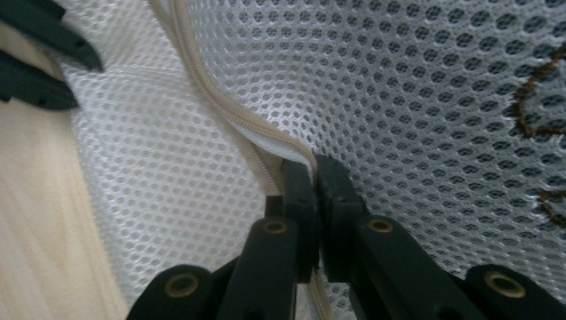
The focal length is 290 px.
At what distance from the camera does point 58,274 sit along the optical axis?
0.125 m

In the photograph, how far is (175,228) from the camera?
0.333ft

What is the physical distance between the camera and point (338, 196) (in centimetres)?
7.6

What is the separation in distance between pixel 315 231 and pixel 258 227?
0.058ft

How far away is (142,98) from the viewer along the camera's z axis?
99mm

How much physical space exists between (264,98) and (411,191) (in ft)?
0.179

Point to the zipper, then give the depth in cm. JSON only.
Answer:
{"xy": [220, 100], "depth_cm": 9.6}

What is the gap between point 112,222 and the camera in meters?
0.104

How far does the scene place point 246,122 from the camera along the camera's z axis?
96 millimetres

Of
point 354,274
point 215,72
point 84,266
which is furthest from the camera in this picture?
point 84,266

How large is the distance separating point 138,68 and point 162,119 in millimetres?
21

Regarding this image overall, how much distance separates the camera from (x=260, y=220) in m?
0.071

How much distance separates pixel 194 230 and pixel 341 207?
55mm

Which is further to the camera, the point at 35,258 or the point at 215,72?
the point at 35,258

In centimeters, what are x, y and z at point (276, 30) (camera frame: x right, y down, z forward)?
(-0.2, -4.7, 10.5)

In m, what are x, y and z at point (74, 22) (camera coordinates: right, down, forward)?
(-0.070, -0.046, 0.097)

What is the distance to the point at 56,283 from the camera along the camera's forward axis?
4.93 inches

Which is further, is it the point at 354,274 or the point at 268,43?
the point at 268,43
